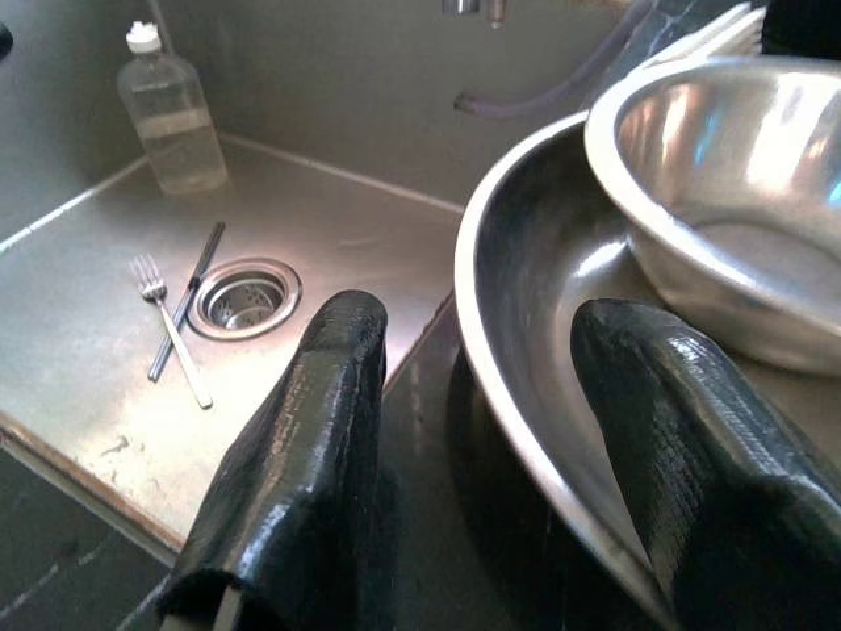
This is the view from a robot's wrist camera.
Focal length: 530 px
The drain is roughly 10 centimeters across.
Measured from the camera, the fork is 49 centimeters away.
